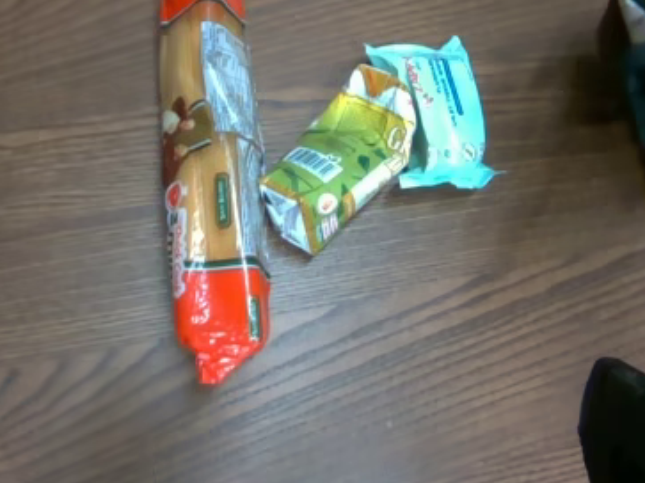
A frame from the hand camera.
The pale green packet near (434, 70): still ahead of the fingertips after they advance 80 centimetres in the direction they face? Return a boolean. False
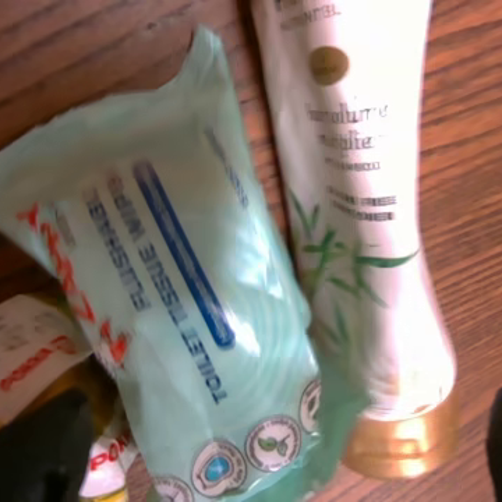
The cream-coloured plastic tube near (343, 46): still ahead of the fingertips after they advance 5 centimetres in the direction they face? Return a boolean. False
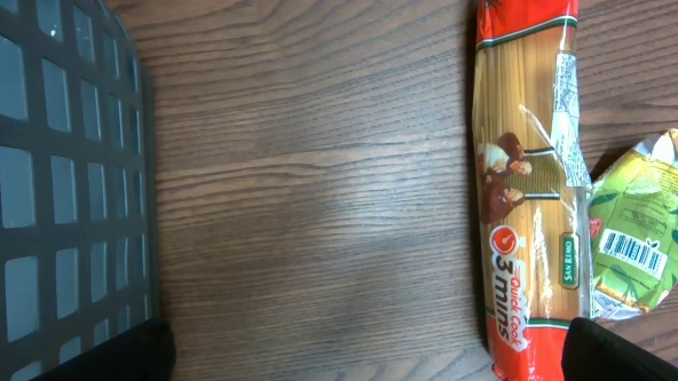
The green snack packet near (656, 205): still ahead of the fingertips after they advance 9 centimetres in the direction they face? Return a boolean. True
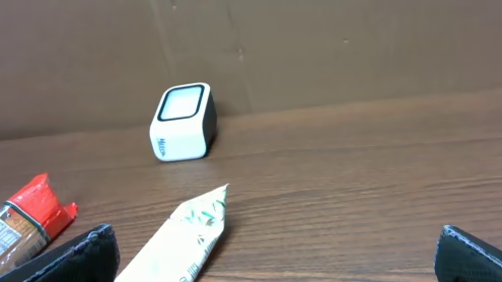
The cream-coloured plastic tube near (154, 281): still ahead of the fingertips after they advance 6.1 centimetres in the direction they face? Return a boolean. True
